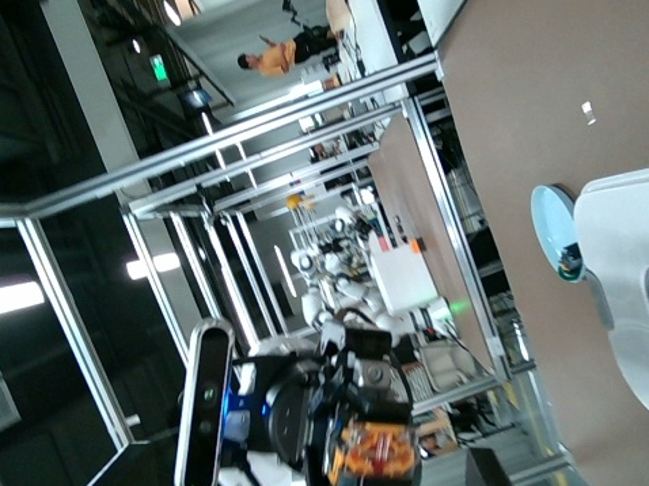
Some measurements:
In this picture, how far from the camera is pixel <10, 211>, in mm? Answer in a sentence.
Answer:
The camera is 1367 mm from pixel <10, 211>.
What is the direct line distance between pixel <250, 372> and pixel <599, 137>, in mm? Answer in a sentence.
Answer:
It's about 587 mm.
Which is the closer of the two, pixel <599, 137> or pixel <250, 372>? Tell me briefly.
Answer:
Looks like pixel <250, 372>.
